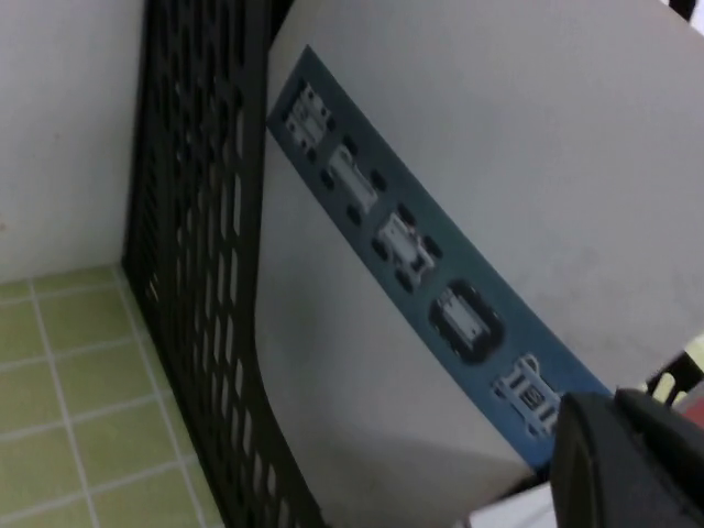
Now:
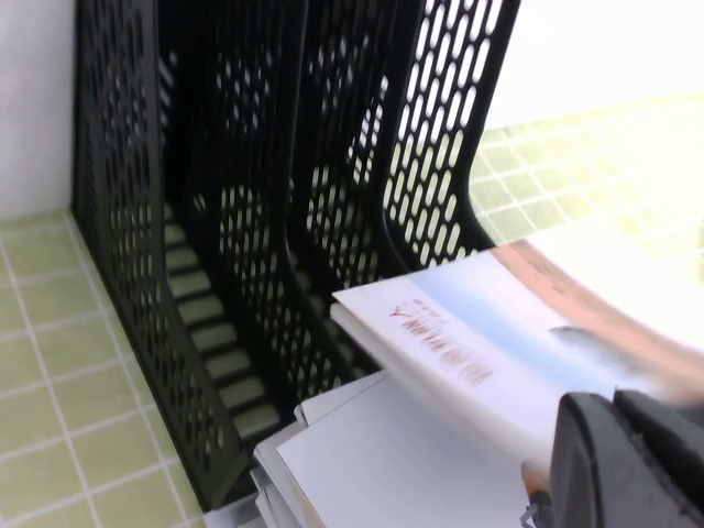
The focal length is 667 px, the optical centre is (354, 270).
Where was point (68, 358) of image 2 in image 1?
[114, 456]
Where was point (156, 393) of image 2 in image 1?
[225, 507]
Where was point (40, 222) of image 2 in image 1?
[86, 281]
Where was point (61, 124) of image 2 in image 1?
[118, 161]
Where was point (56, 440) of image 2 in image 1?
out of view
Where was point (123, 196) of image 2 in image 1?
[197, 248]
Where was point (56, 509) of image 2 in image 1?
out of view
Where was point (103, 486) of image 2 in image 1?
out of view
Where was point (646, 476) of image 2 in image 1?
on the gripper
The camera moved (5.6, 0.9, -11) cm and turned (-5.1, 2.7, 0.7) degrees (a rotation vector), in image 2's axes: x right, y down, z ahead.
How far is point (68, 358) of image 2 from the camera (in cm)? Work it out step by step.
In image 1: (114, 456)
Lens distortion: small
Without the rotation = (114, 456) rotated by (5.1, -2.7, -0.7) degrees = (85, 399)
Shift in y = 399 - 358 = 41 px
Pixels from centre = 399 - 270 = 129 px
Depth = (focal length * move down - pixels from centre * move ahead) / shift = (667 * 0.9 - 129 * (-11)) / 41 = (600.3 - (-1419)) / 41 = 2019.3 / 41 = 49.3 cm
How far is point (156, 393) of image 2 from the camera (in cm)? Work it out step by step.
In image 1: (225, 507)
Lens distortion: small
Without the rotation = (225, 507) rotated by (5.1, -2.7, -0.7) degrees = (199, 446)
Shift in y = 446 - 393 = 53 px
Pixels from centre = 446 - 270 = 176 px
Depth = (focal length * move down - pixels from centre * move ahead) / shift = (667 * 0.9 - 176 * (-11)) / 53 = (600.3 - (-1936)) / 53 = 2536.3 / 53 = 47.9 cm
